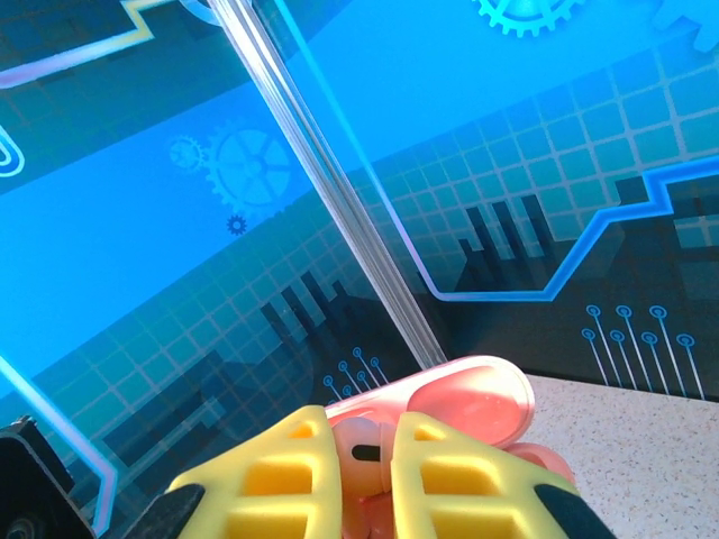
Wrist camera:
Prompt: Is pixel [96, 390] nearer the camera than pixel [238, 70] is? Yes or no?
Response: yes

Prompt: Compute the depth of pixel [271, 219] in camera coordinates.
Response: 69.4 cm

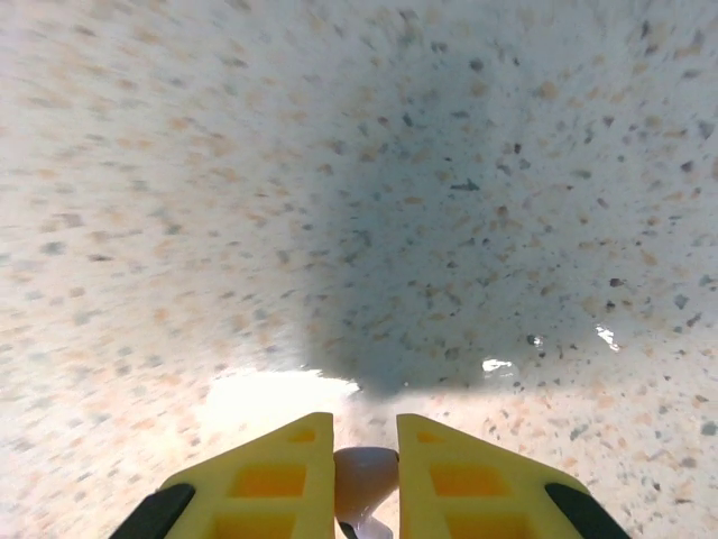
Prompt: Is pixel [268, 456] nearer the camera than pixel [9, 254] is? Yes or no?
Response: yes

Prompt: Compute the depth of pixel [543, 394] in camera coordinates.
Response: 10.2 cm

